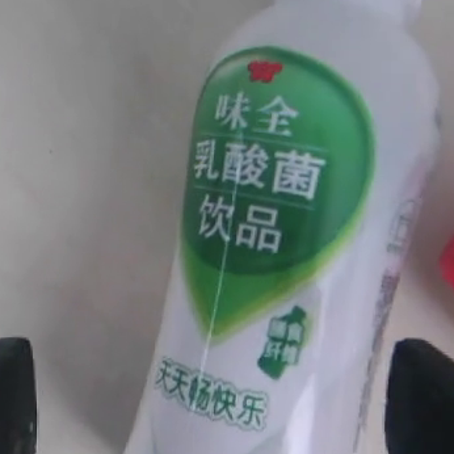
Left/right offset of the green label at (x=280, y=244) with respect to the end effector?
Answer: Right 1.6 cm
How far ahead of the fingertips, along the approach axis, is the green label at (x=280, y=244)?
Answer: 2.8 cm
